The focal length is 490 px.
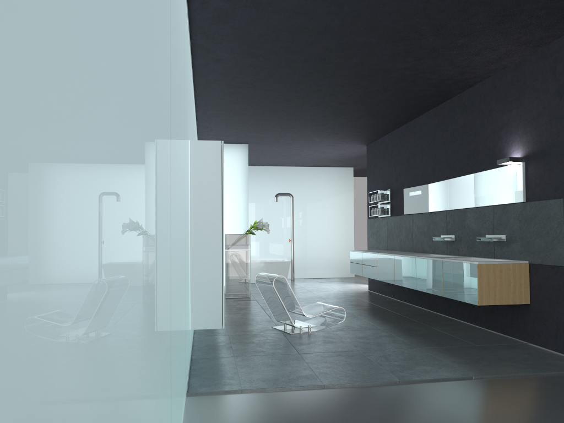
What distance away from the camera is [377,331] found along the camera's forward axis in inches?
288

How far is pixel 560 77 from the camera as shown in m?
5.83

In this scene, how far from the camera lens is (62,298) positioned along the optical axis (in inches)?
23.8

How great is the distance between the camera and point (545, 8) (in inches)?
200

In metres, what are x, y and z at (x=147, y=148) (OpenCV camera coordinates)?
(-0.42, -0.23, 1.52)

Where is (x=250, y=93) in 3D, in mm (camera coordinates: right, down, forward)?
(-513, -2115, 8055)

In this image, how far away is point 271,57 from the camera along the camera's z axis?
21.1 feet

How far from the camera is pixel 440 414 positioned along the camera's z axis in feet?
13.0

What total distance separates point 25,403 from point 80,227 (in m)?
0.27

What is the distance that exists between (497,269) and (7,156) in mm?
6655

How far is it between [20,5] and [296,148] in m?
12.8

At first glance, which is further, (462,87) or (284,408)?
(462,87)

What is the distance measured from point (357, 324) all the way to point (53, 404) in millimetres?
7643

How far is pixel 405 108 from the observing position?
29.7 ft

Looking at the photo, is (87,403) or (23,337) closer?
(23,337)

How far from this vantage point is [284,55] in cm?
635

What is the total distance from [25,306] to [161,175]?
5.05ft

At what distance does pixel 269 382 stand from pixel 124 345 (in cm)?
397

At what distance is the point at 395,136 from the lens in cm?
1088

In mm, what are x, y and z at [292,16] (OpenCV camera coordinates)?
(115, -2200, 5231)

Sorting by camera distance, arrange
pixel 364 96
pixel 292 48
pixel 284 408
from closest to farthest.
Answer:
pixel 284 408 < pixel 292 48 < pixel 364 96

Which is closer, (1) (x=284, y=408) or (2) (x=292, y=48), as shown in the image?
(1) (x=284, y=408)

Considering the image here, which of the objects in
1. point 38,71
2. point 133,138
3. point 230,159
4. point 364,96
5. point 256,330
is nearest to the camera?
point 38,71
